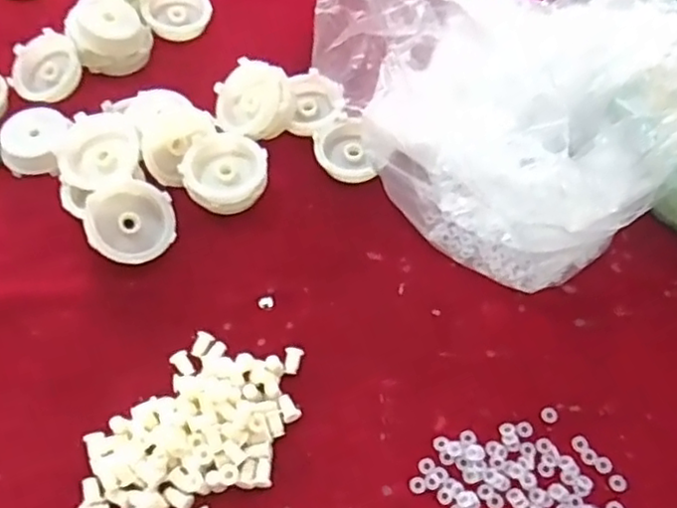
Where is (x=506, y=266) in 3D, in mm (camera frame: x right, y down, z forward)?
(118, 9, 455)

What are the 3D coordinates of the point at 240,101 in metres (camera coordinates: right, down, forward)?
(-0.077, -0.119, 0.525)

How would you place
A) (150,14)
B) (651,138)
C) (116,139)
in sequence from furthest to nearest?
1. (150,14)
2. (116,139)
3. (651,138)

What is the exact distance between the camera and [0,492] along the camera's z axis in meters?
0.39

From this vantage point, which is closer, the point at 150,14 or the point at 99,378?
the point at 99,378

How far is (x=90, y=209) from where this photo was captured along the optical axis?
0.46 m

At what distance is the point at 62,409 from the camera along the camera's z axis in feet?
1.36

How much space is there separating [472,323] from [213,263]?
0.19 m

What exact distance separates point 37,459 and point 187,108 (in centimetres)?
26.3

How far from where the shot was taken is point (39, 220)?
1.618ft

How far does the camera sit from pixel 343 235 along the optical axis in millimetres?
482

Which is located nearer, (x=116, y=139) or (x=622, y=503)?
(x=622, y=503)

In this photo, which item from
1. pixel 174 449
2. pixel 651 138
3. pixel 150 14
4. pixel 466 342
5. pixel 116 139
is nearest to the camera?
pixel 651 138

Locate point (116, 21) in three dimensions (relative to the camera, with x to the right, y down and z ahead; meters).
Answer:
(-0.179, -0.188, 0.547)

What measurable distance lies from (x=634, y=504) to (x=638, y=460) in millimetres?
27

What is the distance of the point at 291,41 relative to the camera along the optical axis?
1.951 feet

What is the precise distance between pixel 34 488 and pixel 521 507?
287 mm

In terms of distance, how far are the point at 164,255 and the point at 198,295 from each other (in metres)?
0.04

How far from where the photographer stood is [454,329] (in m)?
0.44

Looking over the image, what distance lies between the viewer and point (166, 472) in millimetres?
384

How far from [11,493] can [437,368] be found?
26.8 centimetres

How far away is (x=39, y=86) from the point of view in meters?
0.55
